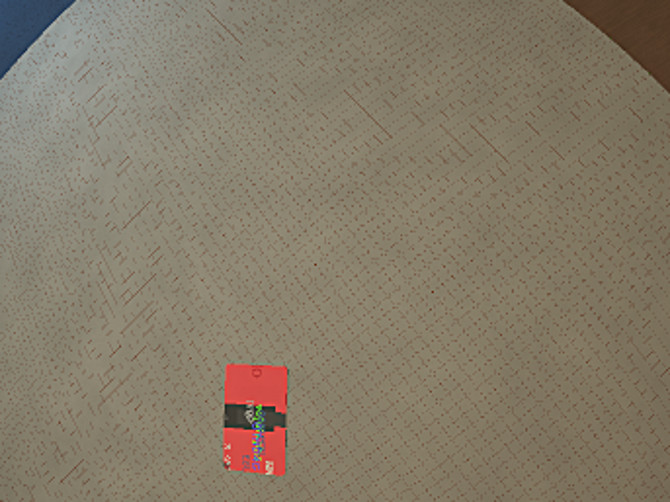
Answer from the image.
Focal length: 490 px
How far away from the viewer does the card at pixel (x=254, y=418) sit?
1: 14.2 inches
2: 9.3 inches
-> 1
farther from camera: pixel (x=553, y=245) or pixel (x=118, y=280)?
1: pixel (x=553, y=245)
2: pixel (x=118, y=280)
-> 2
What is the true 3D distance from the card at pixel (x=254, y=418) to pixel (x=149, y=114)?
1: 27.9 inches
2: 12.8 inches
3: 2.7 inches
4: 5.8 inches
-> 2
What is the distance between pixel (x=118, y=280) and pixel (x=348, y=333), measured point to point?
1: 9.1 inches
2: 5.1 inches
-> 1
